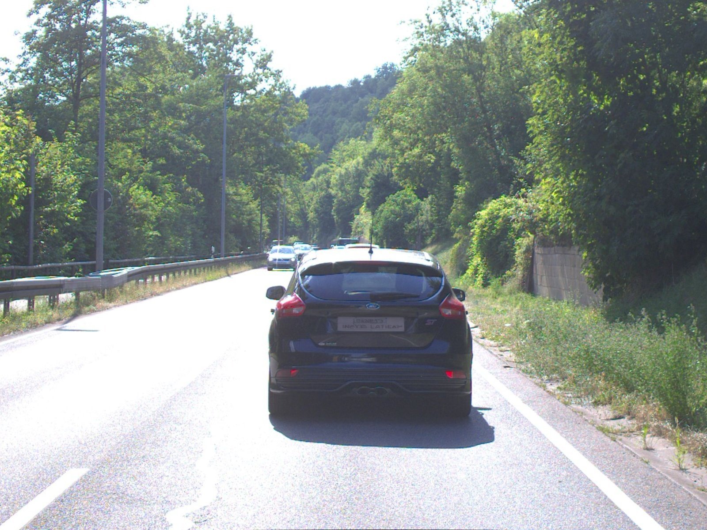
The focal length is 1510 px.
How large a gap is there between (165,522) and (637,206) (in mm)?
16922

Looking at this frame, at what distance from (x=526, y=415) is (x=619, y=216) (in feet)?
36.9

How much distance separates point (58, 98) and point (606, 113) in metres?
46.1

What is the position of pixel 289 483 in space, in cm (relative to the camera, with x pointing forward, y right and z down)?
(956, -41, 137)

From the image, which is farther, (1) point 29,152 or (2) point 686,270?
(1) point 29,152

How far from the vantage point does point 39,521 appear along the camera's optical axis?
27.2 feet

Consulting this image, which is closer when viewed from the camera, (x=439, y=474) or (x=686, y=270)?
(x=439, y=474)

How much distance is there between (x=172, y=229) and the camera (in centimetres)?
7069

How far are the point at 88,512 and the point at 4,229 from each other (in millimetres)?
30725

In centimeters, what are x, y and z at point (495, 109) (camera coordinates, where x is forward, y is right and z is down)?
(6233, 585, -639)

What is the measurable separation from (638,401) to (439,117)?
161 feet

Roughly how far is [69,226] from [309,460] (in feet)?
120

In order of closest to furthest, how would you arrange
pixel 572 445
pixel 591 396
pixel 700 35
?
pixel 572 445
pixel 591 396
pixel 700 35

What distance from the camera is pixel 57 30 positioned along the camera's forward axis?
217 ft

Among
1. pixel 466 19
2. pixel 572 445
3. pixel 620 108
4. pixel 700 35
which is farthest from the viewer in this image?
pixel 466 19

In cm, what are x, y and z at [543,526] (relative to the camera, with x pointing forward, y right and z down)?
(832, 105, 143)

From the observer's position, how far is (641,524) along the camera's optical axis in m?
8.26

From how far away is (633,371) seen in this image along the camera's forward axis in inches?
586

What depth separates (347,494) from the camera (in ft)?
30.4

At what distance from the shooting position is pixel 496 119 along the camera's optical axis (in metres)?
62.3

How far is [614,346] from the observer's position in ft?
48.0

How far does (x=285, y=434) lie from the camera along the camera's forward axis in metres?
12.0

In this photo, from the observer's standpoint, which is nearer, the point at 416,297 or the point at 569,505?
the point at 569,505
